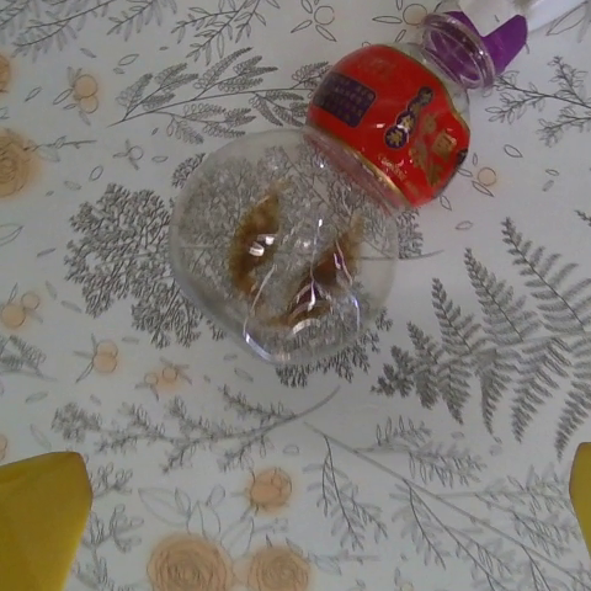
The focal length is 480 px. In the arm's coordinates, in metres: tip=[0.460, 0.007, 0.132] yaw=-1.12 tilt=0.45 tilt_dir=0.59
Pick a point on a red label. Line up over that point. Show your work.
Red label: at (379, 101)
Spot straight below the gripper: (342, 374)
Gap right in the image ~ 0.015 m
Gap up in the image ~ 0.093 m
Image right, in the arm's axes = (cos(yaw), sin(yaw)) = (cos(-1.12), sin(-1.12)) = (0.436, -0.900)
Image up, in the arm's axes = (-sin(yaw), cos(yaw)) = (0.900, 0.436)
Move = gap right * image right + gap up * image up = 0.015 * (0.436, -0.900) + 0.093 * (0.900, 0.436) = (0.090, 0.027) m
Target = tip + move = (0.460, 0.007) + (0.090, 0.027) = (0.550, 0.034) m
Length of the move = sqrt(0.090**2 + 0.027**2) = 0.094 m
Already lined up (within 0.02 m)? 0.094 >= 0.02, so no
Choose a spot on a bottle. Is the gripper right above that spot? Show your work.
Bottle: at (283, 228)
Spot straight below the gripper: (342, 374)
Gap right in the image ~ -0.024 m
Gap up in the image ~ 0.063 m
Image right, in the arm's axes = (cos(yaw), sin(yaw)) = (cos(-1.12), sin(-1.12)) = (0.436, -0.900)
Image up, in the arm's axes = (-sin(yaw), cos(yaw)) = (0.900, 0.436)
Move = gap right * image right + gap up * image up = -0.024 * (0.436, -0.900) + 0.063 * (0.900, 0.436) = (0.046, 0.049) m
Target = tip + move = (0.460, 0.007) + (0.046, 0.049) = (0.506, 0.056) m
Length of the move = sqrt(0.046**2 + 0.049**2) = 0.067 m
Lined up (within 0.02 m)? 0.067 >= 0.02, so no
